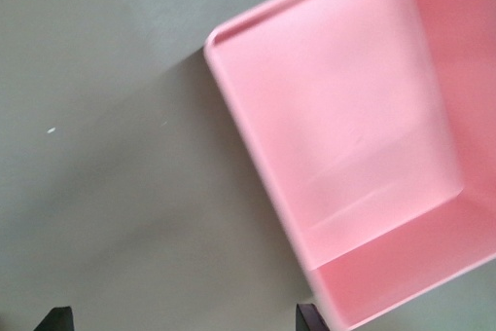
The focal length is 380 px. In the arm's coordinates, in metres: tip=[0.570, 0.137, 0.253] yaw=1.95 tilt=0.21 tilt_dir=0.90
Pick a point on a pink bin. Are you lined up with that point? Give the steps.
Pink bin: pixel (367, 82)
Where the gripper would land: (173, 161)
Gap right in the image ≈ 0.215 m
Gap up in the image ≈ 0.080 m
Image right, in the arm's axes = (cos(yaw), sin(yaw)) = (cos(1.95), sin(1.95)) = (-0.370, 0.929)
Image up, in the arm's axes = (-sin(yaw), cos(yaw)) = (-0.929, -0.370)
Move = gap right × image right + gap up × image up = 0.215 × (-0.370, 0.929) + 0.080 × (-0.929, -0.370) = (-0.154, 0.170) m
Goal = tip + move = (0.570, 0.137) + (-0.154, 0.170) = (0.416, 0.307) m
Length of the move = √((-0.154)² + 0.170²) = 0.229 m
Lined up (within 0.02 m)? 0.229 ≥ 0.02, so no
